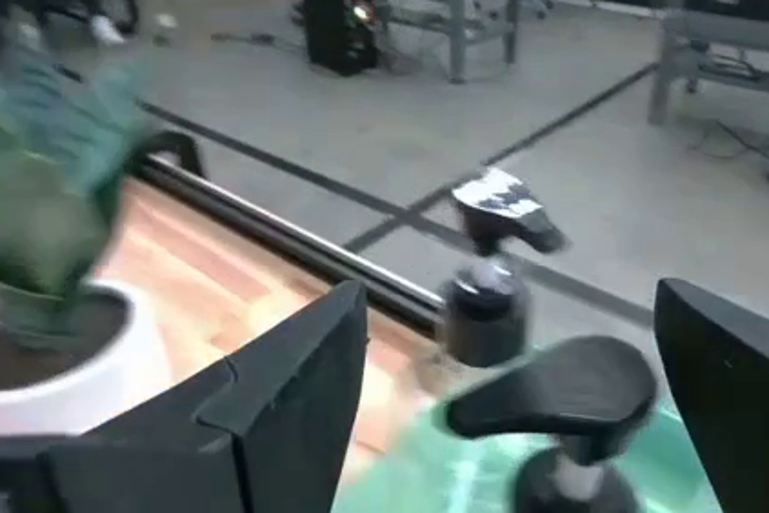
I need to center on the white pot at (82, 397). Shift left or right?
Left.
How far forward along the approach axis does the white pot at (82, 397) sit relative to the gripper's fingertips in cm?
14.5 cm.
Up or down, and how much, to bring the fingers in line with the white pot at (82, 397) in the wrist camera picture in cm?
Down 13.4 cm.
